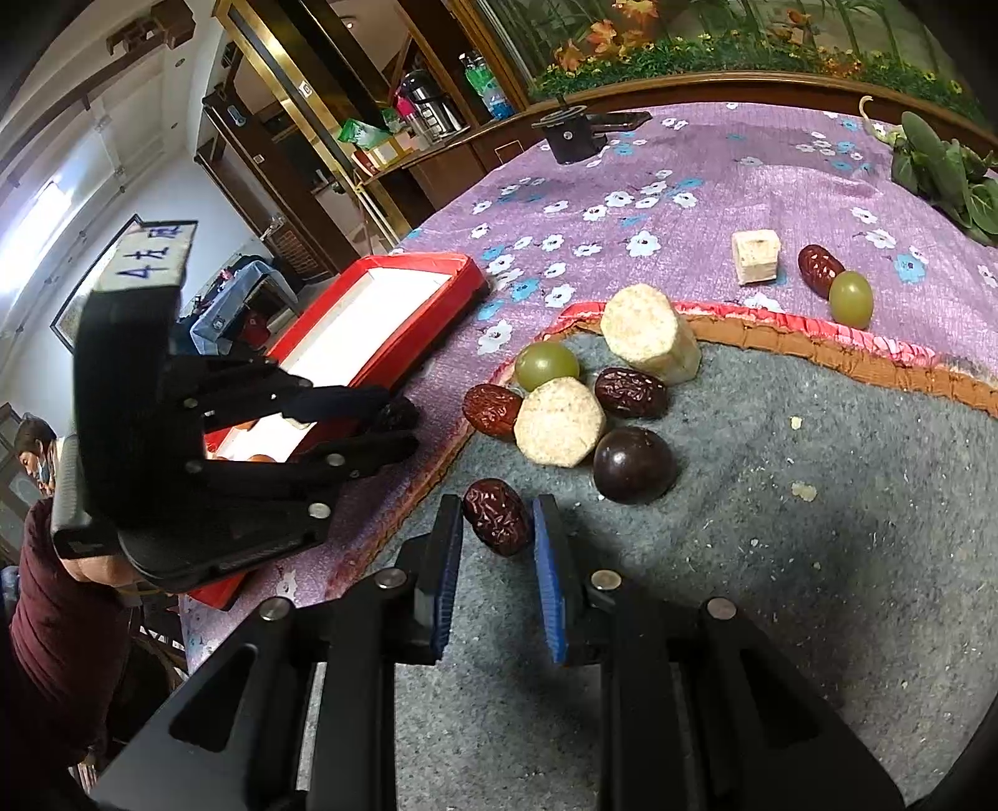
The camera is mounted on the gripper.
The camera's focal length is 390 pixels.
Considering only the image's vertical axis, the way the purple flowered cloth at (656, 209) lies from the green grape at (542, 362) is up.
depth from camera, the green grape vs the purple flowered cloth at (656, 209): closer
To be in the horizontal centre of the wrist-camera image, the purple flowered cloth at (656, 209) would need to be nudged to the left.
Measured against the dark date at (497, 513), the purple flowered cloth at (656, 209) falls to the right in the image.
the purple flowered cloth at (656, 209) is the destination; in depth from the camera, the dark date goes farther
